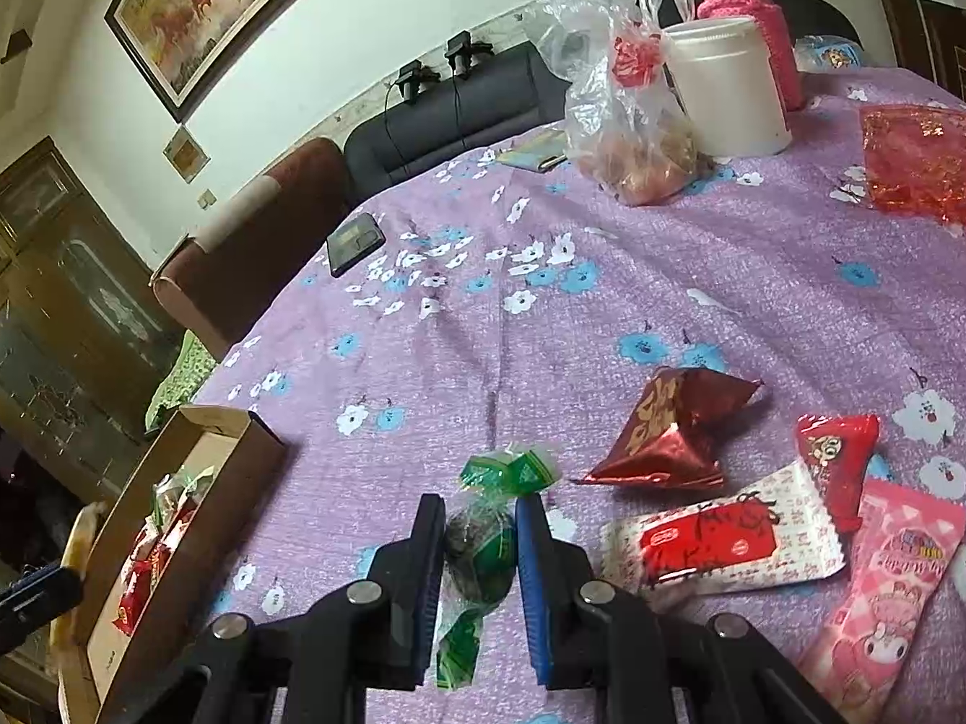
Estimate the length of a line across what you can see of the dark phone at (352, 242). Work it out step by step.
Actual size ≈ 8.0 cm
Edges: (327, 260), (378, 224)
Apparent size = √((378 − 327)² + (260 − 224)²) = 62 px
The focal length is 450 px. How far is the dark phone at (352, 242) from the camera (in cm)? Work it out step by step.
Distance from the camera = focal length × actual size ÷ apparent size = 450 × 8.0 ÷ 62 = 58.1 cm
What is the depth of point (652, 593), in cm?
11.8
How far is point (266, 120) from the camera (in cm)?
163.6
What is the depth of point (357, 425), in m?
0.27
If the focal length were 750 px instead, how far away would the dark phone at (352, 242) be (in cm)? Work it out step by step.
Distance from the camera = focal length × actual size ÷ apparent size = 750 × 8.0 ÷ 62 = 96.8 cm
